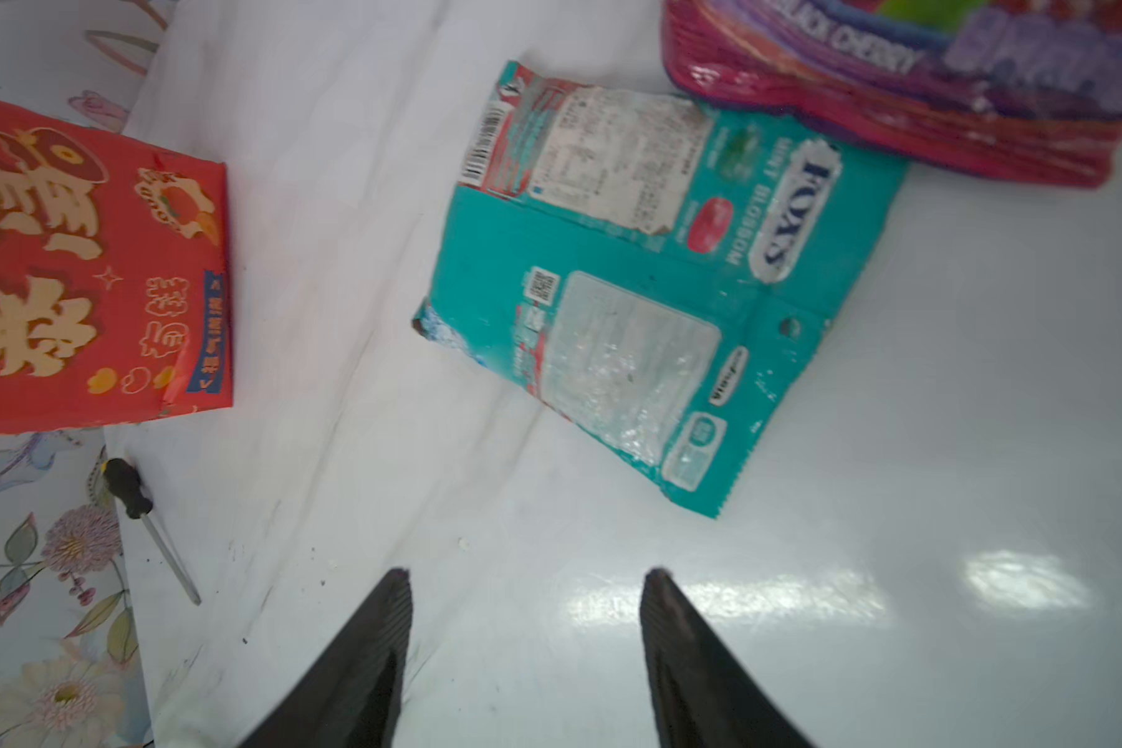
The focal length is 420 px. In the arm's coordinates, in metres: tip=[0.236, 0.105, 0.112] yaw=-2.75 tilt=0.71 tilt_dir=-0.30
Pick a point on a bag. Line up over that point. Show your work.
Bag: at (983, 86)
Where the gripper would land: (647, 473)
Offset right in the image ~ 0.089 m
Offset up in the image ~ 0.111 m
Image right, in the arm's axes = (cos(yaw), sin(yaw)) = (cos(-2.75), sin(-2.75)) = (-0.924, -0.382)
Image up, in the arm's axes = (-sin(yaw), cos(yaw)) = (0.382, -0.924)
Move = offset right * image right + offset up * image up = 0.089 * (-0.924, -0.382) + 0.111 * (0.382, -0.924) = (-0.040, -0.137) m
Target = tip + move = (0.236, 0.105) + (-0.040, -0.137) = (0.196, -0.032) m
Distance to move = sqrt((-0.040)**2 + (-0.137)**2) = 0.143 m
Lined up already (within 0.02 m)? 0.143 >= 0.02, so no
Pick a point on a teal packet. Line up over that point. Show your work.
Teal packet: at (664, 232)
Where the gripper would land: (647, 473)
Offset right in the image ~ 0.012 m
Offset up in the image ~ 0.088 m
Image right, in the arm's axes = (cos(yaw), sin(yaw)) = (cos(-2.75), sin(-2.75)) = (-0.924, -0.382)
Image up, in the arm's axes = (-sin(yaw), cos(yaw)) = (0.382, -0.924)
Move = offset right * image right + offset up * image up = 0.012 * (-0.924, -0.382) + 0.088 * (0.382, -0.924) = (0.023, -0.086) m
Target = tip + move = (0.236, 0.105) + (0.023, -0.086) = (0.259, 0.019) m
Distance to move = sqrt(0.023**2 + (-0.086)**2) = 0.089 m
Lined up already (within 0.02 m)? 0.089 >= 0.02, so no
